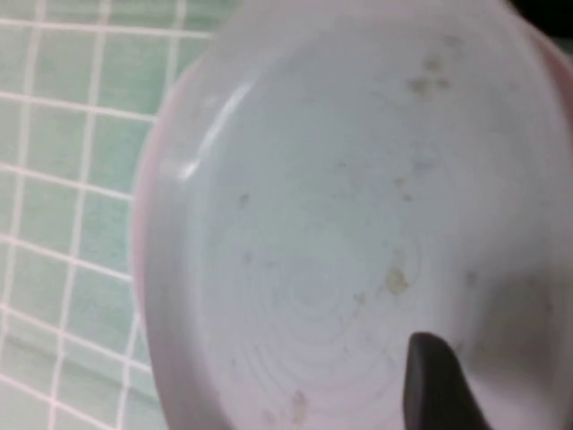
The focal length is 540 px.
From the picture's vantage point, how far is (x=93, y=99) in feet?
0.945

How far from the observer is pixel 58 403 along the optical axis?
0.317m

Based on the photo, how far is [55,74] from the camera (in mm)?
297

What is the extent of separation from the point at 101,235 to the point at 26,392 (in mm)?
117

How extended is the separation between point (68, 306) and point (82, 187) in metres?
0.069

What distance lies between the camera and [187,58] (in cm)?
26.4

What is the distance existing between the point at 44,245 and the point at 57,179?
1.56 inches

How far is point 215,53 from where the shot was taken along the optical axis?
0.734ft

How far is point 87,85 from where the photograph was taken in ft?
0.947

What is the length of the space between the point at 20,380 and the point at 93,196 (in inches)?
5.09

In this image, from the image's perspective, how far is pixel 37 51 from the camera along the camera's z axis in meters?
0.301

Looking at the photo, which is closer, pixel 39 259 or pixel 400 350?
pixel 400 350

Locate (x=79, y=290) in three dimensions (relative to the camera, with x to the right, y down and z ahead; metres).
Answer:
(-0.111, 0.039, 0.303)

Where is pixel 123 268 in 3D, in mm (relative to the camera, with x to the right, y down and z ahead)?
(-83, 25, 289)

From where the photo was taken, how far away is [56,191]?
0.304 meters

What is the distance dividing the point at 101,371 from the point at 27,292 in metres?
0.067

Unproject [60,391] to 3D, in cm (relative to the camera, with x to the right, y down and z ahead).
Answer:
(-12.7, 9.8, 31.6)

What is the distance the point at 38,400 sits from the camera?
12.78 inches

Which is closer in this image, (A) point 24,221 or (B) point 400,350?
(B) point 400,350

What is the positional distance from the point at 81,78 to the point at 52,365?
0.540ft

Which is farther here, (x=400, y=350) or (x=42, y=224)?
(x=42, y=224)
